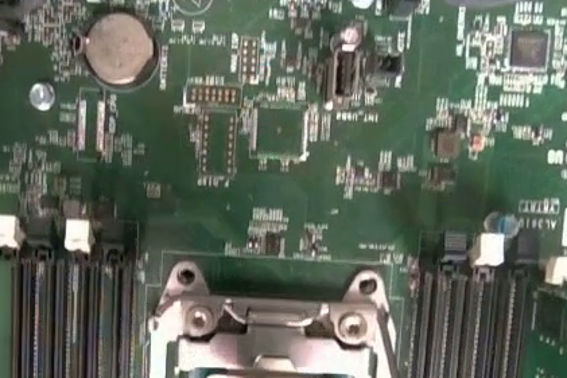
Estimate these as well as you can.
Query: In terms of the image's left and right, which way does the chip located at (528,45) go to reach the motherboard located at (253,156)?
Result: Left.
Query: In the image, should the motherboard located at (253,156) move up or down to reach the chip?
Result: Up.
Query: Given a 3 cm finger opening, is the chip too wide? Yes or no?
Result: No.
